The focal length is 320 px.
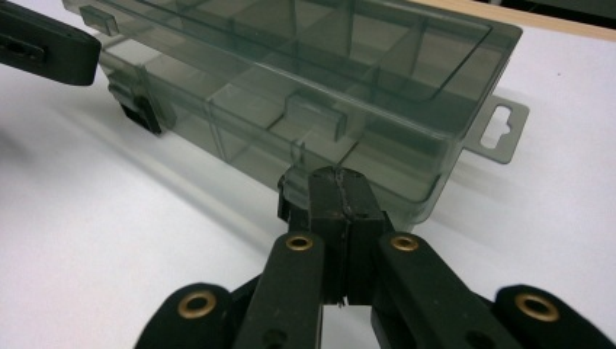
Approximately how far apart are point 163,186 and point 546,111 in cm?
22.5

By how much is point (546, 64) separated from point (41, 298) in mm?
319

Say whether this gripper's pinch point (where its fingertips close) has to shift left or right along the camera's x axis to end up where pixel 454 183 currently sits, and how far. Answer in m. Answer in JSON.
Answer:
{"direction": "right", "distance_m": 0.064}

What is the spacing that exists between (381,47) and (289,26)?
0.071 meters

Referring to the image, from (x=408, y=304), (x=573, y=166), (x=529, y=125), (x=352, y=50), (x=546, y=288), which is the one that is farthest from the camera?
(x=352, y=50)

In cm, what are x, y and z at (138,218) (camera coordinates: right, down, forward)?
(-7.8, 2.1, 14.5)

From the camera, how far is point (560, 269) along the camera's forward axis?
0.416 ft

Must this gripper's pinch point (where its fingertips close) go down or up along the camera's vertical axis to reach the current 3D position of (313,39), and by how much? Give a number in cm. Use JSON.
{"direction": "up", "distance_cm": 8.5}

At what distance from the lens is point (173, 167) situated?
6.51 inches

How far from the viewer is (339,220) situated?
0.235 ft

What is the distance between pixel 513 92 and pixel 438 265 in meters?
0.193

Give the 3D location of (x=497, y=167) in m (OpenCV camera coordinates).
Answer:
(0.098, -0.003, 0.162)

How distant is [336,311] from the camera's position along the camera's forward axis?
0.385 feet

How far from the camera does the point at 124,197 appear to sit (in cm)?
15.3

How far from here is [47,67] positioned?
5.65 inches

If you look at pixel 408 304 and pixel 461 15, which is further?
pixel 461 15

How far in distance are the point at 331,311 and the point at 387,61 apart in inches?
4.68

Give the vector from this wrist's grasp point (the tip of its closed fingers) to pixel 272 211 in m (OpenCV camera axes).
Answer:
(-0.025, 0.011, 0.035)

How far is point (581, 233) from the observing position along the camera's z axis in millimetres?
137

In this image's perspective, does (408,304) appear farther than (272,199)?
No

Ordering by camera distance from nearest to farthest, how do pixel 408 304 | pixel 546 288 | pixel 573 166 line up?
pixel 408 304
pixel 546 288
pixel 573 166

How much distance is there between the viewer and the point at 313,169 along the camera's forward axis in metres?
0.100

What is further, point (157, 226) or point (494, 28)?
point (494, 28)

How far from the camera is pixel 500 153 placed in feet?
0.399

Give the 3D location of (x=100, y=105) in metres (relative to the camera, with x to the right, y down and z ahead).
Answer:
(-0.132, -0.044, 0.201)

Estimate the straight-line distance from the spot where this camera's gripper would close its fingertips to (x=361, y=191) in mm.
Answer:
30

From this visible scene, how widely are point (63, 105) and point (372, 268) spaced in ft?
0.738
